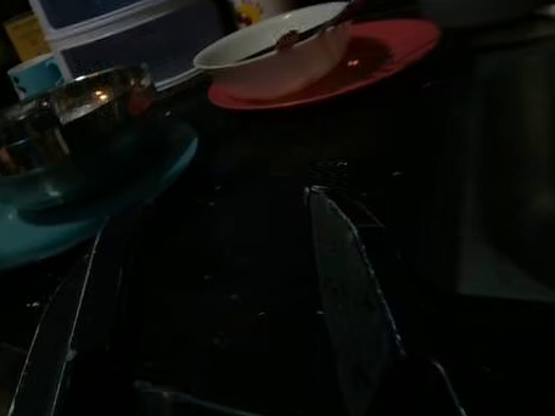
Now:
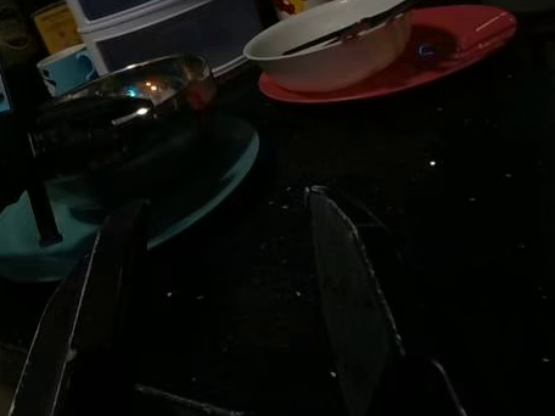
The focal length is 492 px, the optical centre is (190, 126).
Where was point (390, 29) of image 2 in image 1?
[323, 41]
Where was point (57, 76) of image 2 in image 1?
[27, 82]
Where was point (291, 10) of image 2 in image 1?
[248, 22]
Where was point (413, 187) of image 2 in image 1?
[324, 183]
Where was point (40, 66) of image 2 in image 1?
[11, 73]
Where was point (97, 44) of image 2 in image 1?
[62, 52]
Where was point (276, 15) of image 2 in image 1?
[236, 27]
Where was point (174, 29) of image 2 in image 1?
[135, 39]
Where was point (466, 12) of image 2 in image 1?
[401, 26]
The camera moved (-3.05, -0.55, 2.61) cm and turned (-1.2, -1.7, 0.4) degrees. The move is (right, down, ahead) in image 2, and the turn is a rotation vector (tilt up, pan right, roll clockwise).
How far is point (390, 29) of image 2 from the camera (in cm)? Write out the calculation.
Same point in image 1: (323, 41)
Lens distortion: small
Without the rotation = (323, 41) rotated by (1.2, 1.7, -0.4) degrees = (339, 29)
Parallax in x = 339 - 390 = -51 px
Pixels from centre = 339 - 190 = 149 px
Depth = (focal length × move right - pixels from centre × move ahead) / parallax = (492 × (-3.05) - 149 × 2.61) / (-51) = (-1500.6 - 388.89) / (-51) = -1889.49 / (-51) = 37.0 cm
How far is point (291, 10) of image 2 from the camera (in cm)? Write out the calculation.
Same point in image 1: (248, 22)
Lens distortion: small
Without the rotation = (248, 22) rotated by (1.2, 1.7, -0.4) degrees = (262, 10)
Parallax in x = 262 - 291 = -29 px
Pixels from centre = 262 - 190 = 72 px
Depth = (focal length × move right - pixels from centre × move ahead) / parallax = (492 × (-3.05) - 72 × 2.61) / (-29) = (-1500.6 - 187.92) / (-29) = -1688.52 / (-29) = 58.2 cm
